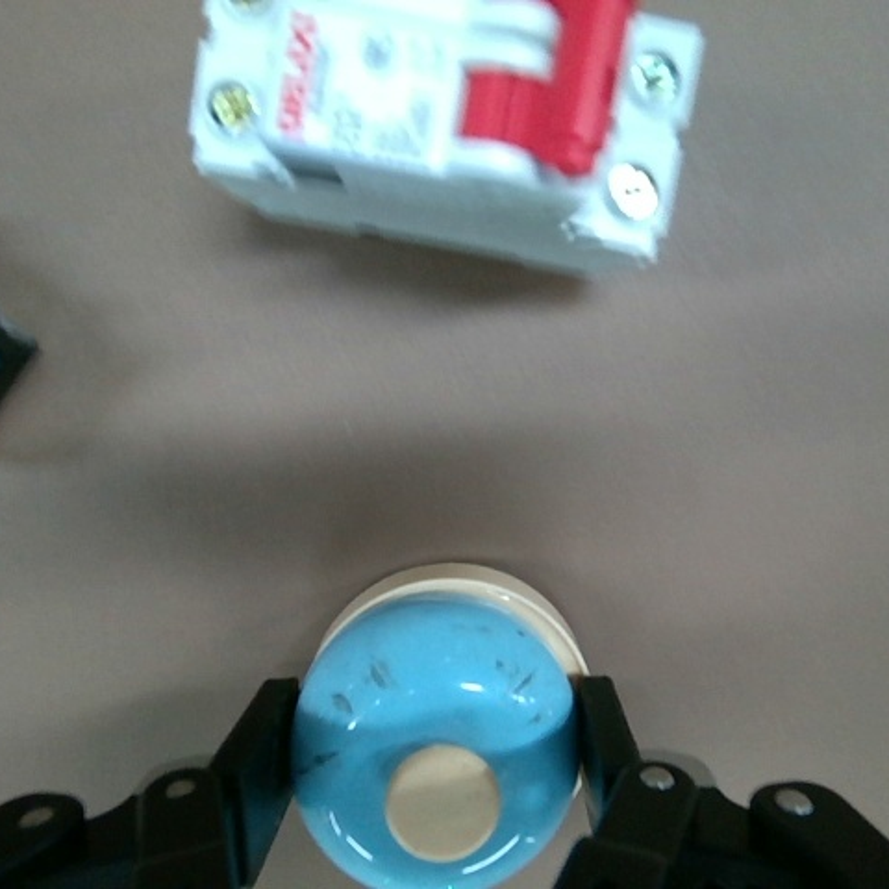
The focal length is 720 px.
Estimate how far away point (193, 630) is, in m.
0.16
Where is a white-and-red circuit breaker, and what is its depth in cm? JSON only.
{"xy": [449, 123], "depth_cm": 9.0}
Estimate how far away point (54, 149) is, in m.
0.14
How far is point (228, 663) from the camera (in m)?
0.16
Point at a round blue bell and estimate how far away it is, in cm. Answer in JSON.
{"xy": [436, 758], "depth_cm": 12.3}
